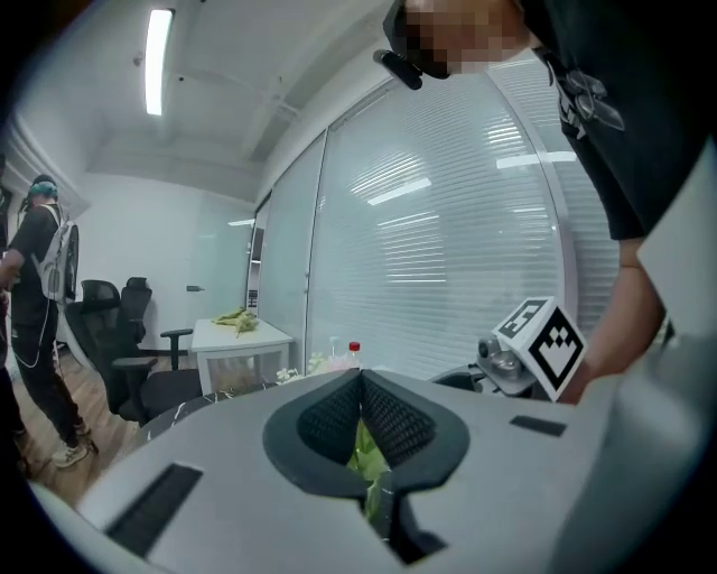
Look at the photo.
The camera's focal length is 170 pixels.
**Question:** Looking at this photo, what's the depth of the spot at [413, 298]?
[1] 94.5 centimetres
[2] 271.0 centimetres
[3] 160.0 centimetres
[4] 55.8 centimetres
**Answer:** [4]

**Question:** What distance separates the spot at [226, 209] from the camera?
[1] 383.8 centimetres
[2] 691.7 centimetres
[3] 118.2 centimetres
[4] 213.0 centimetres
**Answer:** [4]

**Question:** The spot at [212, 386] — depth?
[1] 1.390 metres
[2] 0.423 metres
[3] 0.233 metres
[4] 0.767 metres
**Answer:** [4]

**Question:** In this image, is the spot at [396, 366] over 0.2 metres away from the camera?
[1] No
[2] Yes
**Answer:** [2]

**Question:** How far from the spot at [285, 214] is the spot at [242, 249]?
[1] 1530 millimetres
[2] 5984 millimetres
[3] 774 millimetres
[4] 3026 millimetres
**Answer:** [1]

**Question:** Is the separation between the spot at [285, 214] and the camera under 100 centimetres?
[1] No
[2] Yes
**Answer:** [1]

